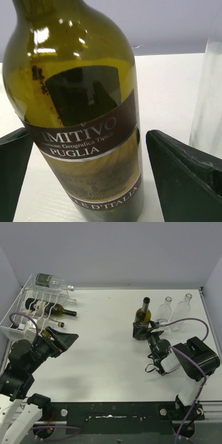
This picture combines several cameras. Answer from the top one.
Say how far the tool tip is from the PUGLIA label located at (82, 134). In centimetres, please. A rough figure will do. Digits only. 5
